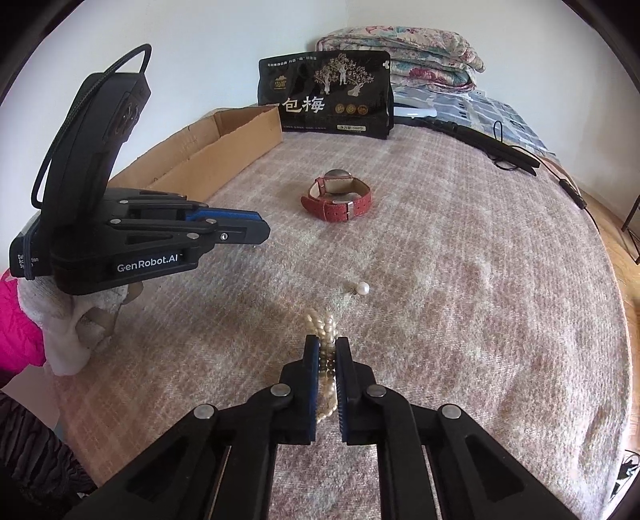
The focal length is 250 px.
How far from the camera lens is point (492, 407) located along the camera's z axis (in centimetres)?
10.9

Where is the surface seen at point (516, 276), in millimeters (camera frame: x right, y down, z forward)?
(165, -2, 161)

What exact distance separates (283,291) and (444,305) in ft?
0.38

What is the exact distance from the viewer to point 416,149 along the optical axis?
1.001 ft

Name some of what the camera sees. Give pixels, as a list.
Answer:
- pearl necklace (322, 324)
- red watch (336, 198)

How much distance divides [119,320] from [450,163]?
0.44 m

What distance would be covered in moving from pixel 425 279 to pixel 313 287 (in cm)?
8.2

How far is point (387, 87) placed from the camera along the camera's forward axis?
0.27 m

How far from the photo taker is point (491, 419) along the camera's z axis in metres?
0.10

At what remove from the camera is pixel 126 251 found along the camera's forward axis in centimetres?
8.5

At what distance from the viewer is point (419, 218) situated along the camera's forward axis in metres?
0.21

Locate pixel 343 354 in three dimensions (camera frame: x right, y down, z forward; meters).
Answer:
(0.008, 0.031, 0.096)

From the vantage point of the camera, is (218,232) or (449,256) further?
(449,256)

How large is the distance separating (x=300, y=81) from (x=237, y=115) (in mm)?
128

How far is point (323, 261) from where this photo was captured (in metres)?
0.19

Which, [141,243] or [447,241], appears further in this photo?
[447,241]

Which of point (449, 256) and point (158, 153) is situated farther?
point (158, 153)

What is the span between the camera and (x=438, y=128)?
35.6cm
